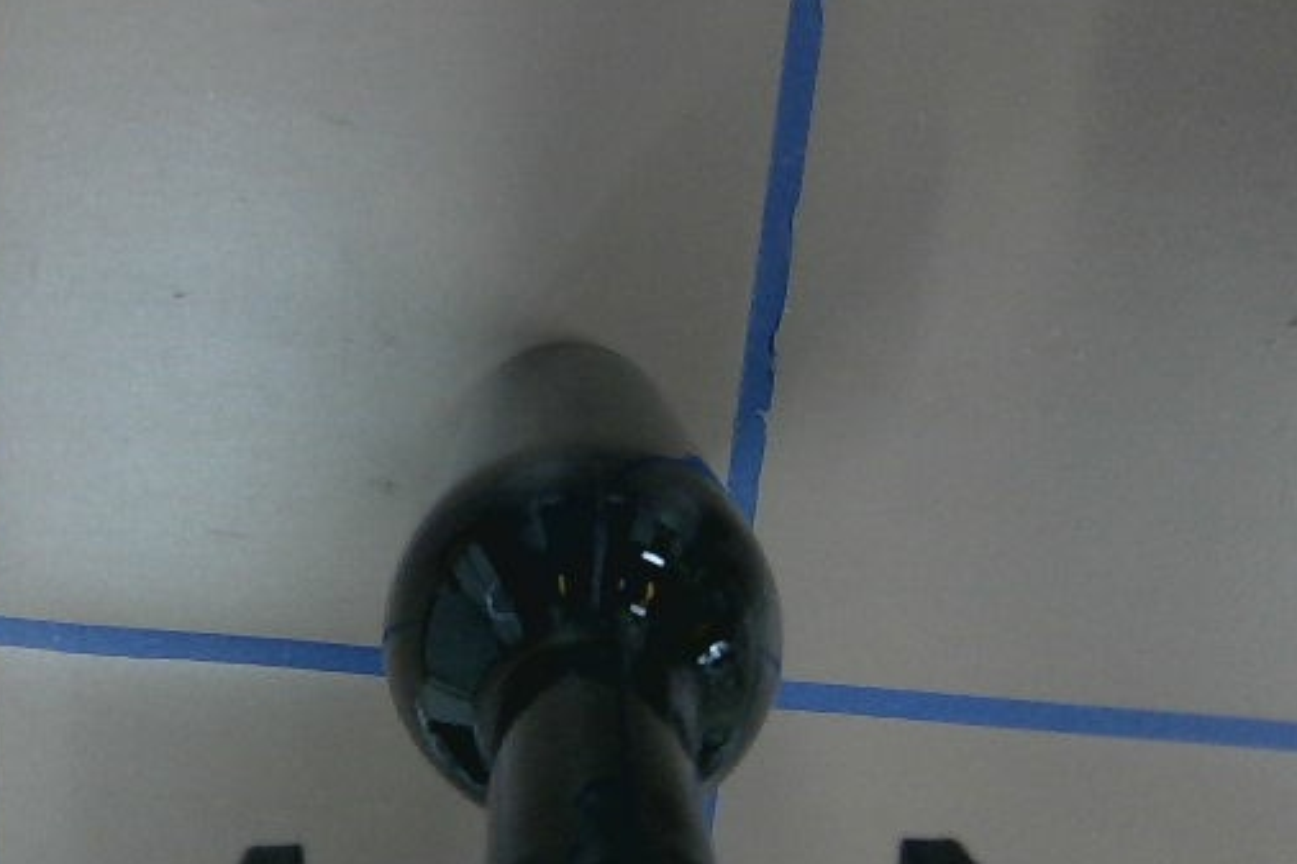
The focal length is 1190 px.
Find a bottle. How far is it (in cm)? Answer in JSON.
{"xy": [585, 626], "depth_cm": 18.7}
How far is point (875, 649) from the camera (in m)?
0.38
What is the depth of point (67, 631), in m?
0.38
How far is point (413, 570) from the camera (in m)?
0.21
